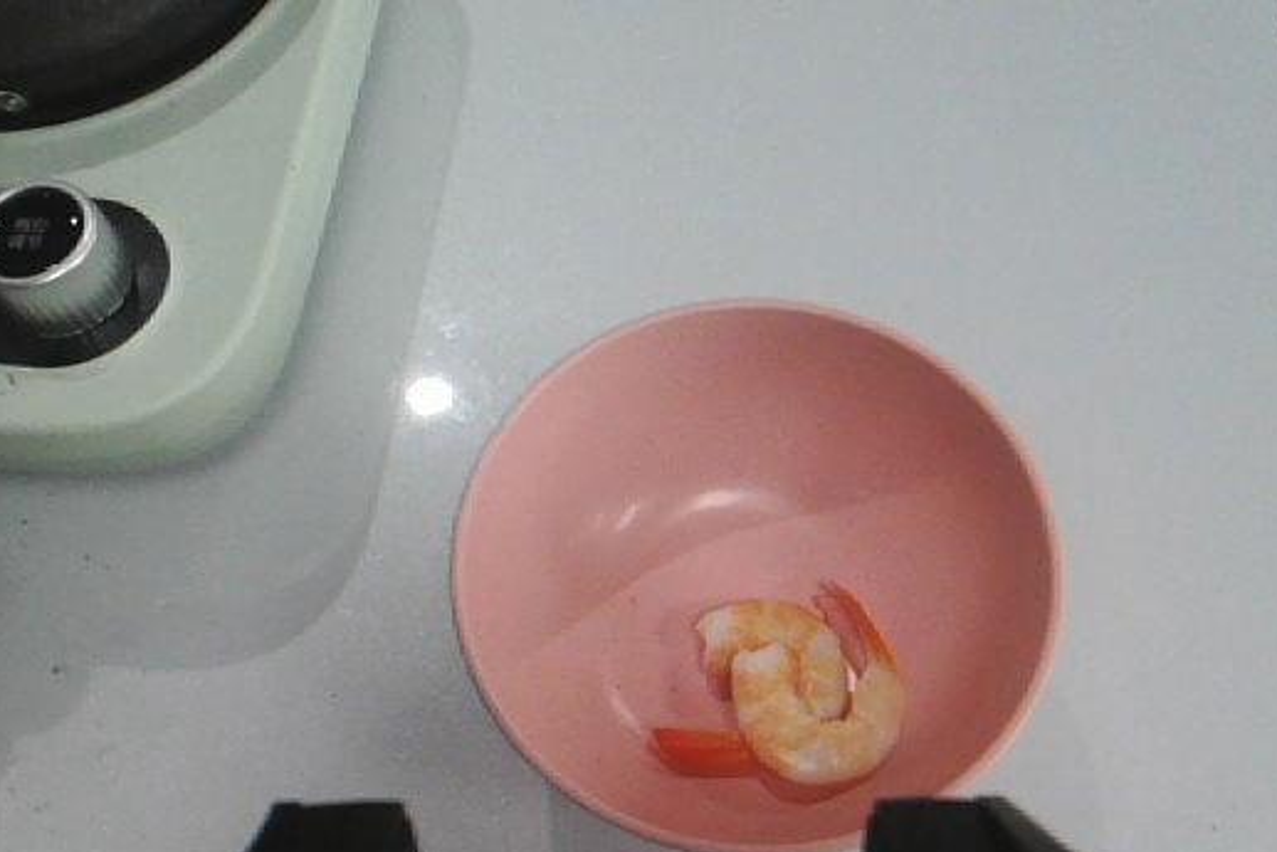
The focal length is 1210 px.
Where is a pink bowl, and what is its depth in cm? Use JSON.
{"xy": [574, 495], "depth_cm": 30.7}
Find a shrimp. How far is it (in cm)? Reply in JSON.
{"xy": [799, 695], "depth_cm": 29.8}
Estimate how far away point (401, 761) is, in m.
0.318
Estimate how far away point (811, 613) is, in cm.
31.2
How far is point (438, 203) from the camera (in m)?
0.389
